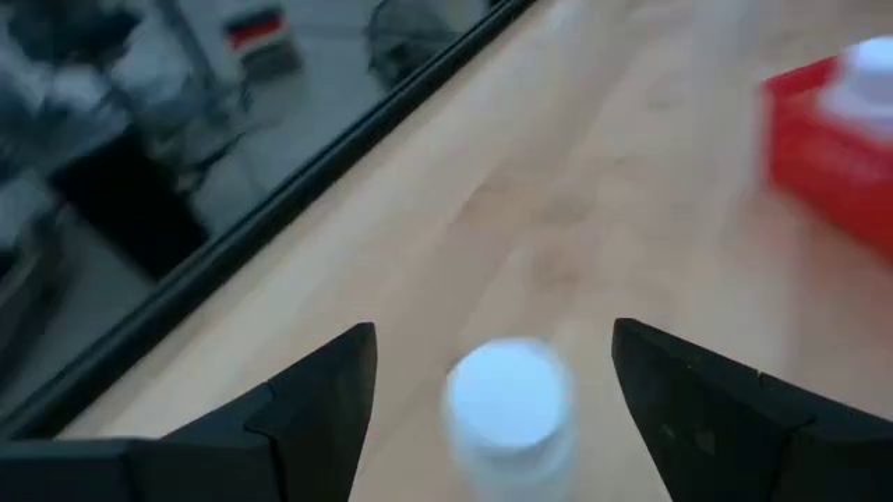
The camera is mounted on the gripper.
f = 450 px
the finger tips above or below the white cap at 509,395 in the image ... above
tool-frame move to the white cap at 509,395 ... right 0.8 cm / down 3.0 cm / forward 1.6 cm
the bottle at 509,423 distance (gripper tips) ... 3.4 cm
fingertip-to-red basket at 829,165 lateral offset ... right 17.7 cm
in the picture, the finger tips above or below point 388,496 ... above
